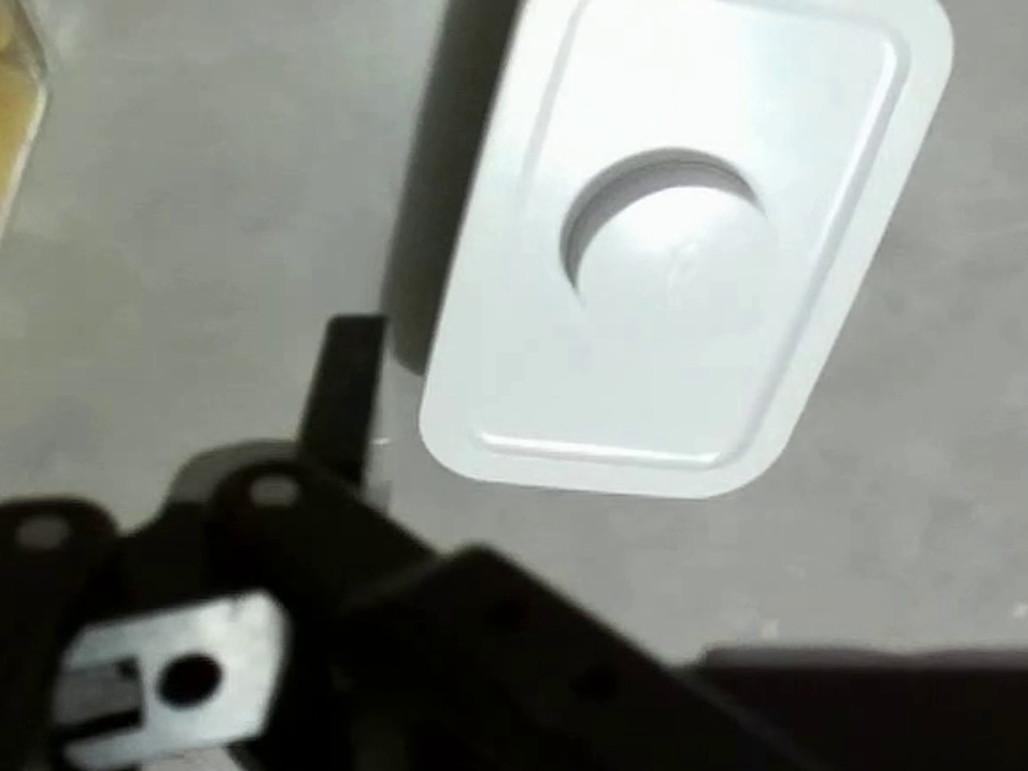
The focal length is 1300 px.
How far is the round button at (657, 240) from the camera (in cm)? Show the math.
Physical size ≈ 5.2 cm
Endpoints: (569, 217), (768, 269)
Size in pixels = √((768 - 569)² + (269 - 217)²) = 206 px
Distance = focal length · physical size / size in pixels = 1300 · 5.2 / 206 = 32.8 cm
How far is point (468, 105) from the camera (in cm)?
33.4
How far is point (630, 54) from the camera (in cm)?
29.6
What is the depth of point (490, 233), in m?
0.318
